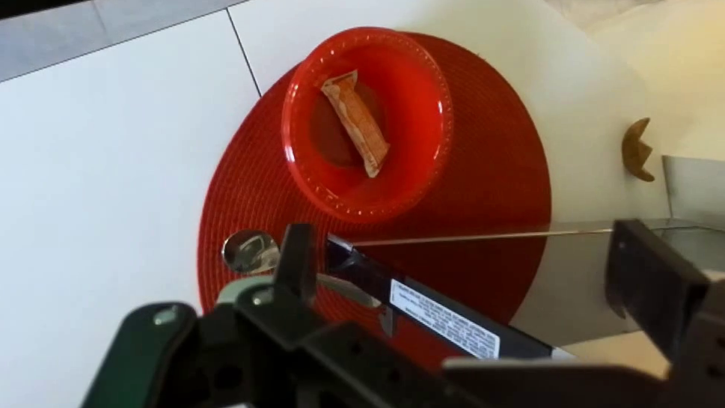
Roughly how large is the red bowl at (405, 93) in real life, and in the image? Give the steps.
Physical size ≈ 14.9 cm
Edge pixels: (361, 222), (373, 27)
Size in pixels = √((373 - 361)² + (222 - 27)²) = 195 px
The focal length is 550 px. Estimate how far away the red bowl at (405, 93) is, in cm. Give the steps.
Distance = focal length × physical size / size in pixels = 550 × 14.9 / 195 = 42.0 cm
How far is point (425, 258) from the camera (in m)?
0.52
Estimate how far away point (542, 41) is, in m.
0.55
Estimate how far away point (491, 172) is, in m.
0.54
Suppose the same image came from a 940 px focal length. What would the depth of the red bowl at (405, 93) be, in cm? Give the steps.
Distance = focal length × physical size / size in pixels = 940 × 14.9 / 195 = 71.8 cm
